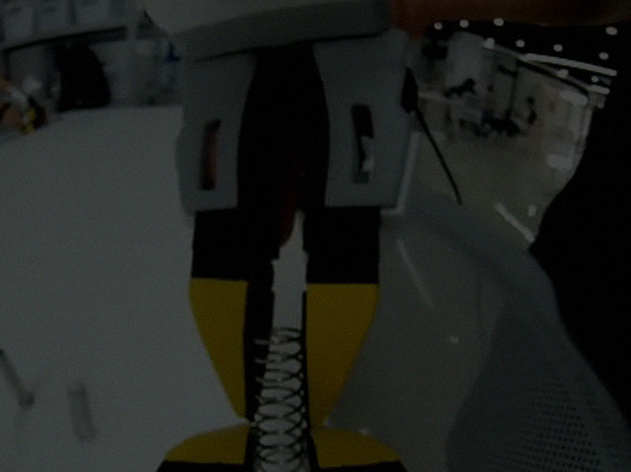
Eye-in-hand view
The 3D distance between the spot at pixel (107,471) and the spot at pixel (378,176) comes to 0.25 meters.
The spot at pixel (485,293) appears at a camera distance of 0.25 meters.
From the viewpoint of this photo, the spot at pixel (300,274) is 0.43 meters away.
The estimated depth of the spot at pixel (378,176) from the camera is 0.11 meters.
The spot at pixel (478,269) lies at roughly 0.26 meters from the camera.
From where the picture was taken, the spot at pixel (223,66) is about 0.12 meters away.
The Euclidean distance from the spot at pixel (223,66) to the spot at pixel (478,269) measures 0.23 meters.
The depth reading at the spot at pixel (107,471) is 0.18 meters.
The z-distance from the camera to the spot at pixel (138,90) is 2.15 meters.
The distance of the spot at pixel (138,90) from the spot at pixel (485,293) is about 2.54 meters.
